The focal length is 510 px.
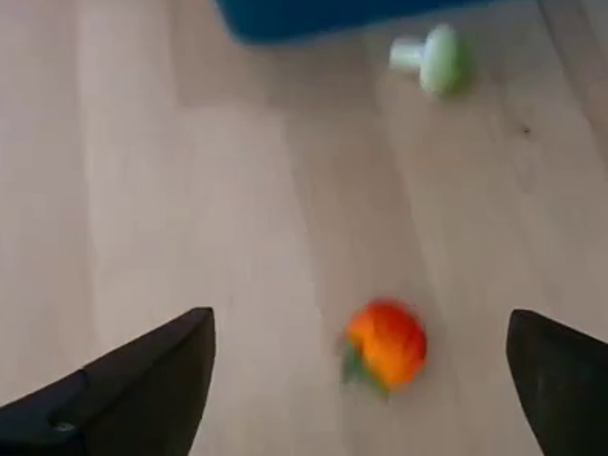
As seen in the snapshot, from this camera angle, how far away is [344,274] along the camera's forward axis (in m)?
0.215

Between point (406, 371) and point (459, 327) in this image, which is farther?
point (459, 327)

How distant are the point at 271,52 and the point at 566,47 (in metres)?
0.149

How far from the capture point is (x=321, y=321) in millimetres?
208

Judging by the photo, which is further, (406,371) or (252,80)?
(252,80)

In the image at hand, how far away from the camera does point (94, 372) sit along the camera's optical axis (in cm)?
7.4

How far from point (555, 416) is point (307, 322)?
5.14 inches

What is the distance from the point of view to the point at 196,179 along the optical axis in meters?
0.231

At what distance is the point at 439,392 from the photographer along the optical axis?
0.197m

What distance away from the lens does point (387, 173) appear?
0.230 meters

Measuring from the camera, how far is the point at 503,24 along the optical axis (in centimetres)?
25.7

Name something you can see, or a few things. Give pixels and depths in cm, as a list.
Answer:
- small orange-red toy fruit (386,343): 17.6 cm

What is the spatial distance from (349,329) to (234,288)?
0.051m

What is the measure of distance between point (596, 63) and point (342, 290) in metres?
0.172

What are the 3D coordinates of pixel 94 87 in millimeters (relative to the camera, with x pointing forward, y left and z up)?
(250, 102, 68)

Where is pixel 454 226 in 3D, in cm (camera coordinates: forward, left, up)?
(22.1, -6.7, 0.1)

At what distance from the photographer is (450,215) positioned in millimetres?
222

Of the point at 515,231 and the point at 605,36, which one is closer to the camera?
the point at 515,231
